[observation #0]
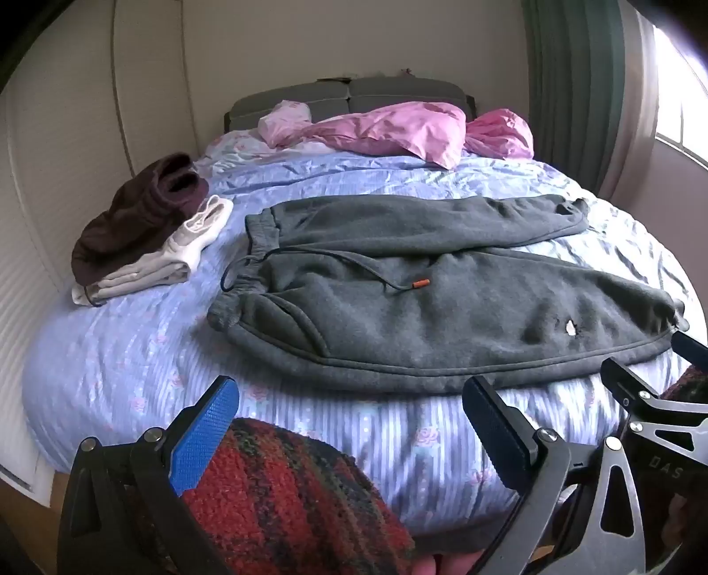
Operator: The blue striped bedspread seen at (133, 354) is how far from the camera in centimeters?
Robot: Maybe 26 cm.
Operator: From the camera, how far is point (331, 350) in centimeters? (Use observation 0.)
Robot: Looks like 22 cm.
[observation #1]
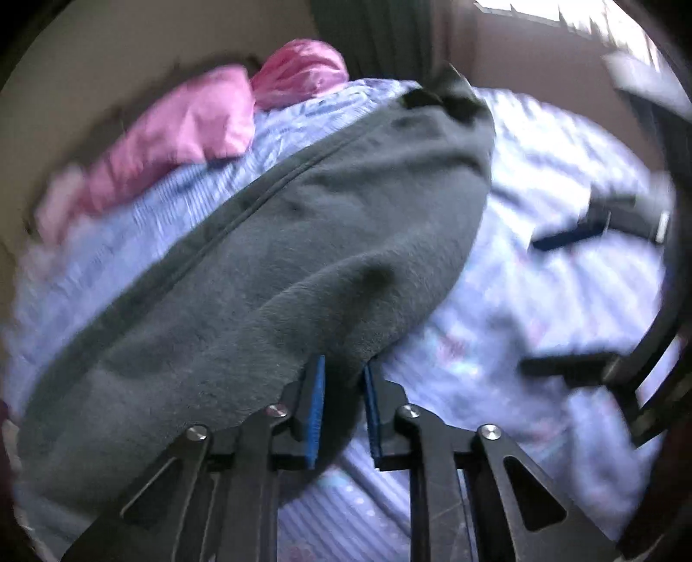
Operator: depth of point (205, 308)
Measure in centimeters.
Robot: Close to 15 cm.
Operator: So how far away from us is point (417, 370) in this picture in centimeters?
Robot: About 15 cm.
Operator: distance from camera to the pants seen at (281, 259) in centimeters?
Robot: Roughly 17 cm from the viewpoint.
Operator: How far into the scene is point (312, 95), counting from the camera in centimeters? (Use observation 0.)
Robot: It's 152 cm away.
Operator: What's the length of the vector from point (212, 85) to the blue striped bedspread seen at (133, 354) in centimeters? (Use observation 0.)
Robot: Approximately 238 cm.
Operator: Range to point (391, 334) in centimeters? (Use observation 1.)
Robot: 12 cm, roughly.
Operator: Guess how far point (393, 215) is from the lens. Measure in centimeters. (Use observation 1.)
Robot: The depth is 18 cm.
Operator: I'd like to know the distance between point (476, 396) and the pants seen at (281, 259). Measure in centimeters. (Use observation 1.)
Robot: 15 cm or so.
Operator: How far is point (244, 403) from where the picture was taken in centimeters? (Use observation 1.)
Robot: Roughly 11 cm.
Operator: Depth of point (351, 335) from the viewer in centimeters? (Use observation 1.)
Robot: Around 12 cm.
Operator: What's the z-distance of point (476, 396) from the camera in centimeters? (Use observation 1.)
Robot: 13 cm from the camera.
